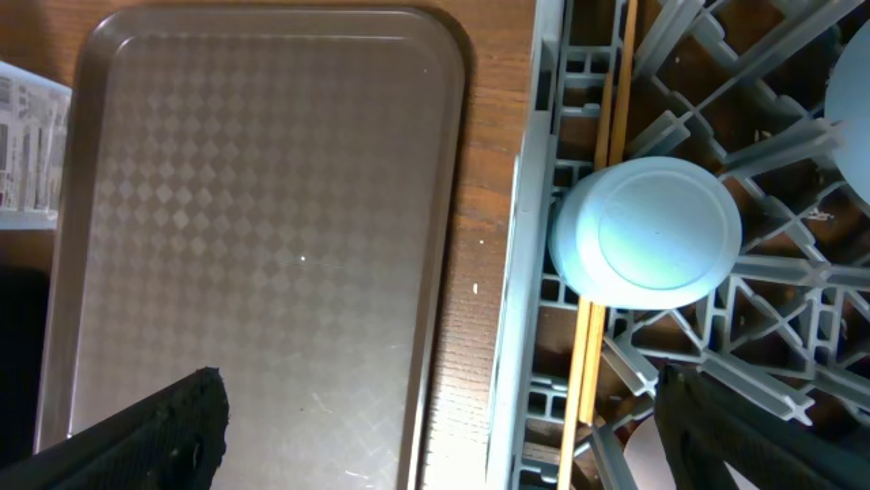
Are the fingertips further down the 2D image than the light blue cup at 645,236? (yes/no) Yes.
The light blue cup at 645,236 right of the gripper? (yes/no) Yes.
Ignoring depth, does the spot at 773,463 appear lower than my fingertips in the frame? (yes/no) Yes.
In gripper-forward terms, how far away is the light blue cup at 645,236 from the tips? ~0.08 metres.
